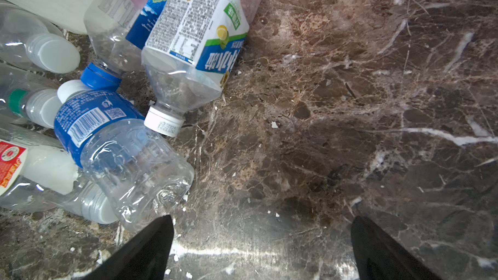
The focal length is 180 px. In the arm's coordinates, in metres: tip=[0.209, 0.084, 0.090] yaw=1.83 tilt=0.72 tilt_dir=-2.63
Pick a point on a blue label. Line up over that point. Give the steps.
Blue label: pixel (94, 110)
Where the gripper would land: (277, 200)
Error right in the picture ≈ -0.150 m
Error up in the picture ≈ 0.075 m
Picture right, in the arm's axes = (cos(yaw), sin(yaw)) = (cos(1.83), sin(1.83)) = (-0.256, 0.967)
Picture up, in the arm's axes = (-sin(yaw), cos(yaw)) = (-0.967, -0.256)
Move = error right × picture right + error up × picture up = -0.150 × (-0.256, 0.967) + 0.075 × (-0.967, -0.256) = (-0.034, -0.164) m
Target = tip + move = (0.209, 0.084) + (-0.034, -0.164) = (0.175, -0.080) m
Distance to move = √((-0.034)² + (-0.164)²) = 0.167 m
Already lined up (within 0.02 m)? 0.167 ≥ 0.02, so no
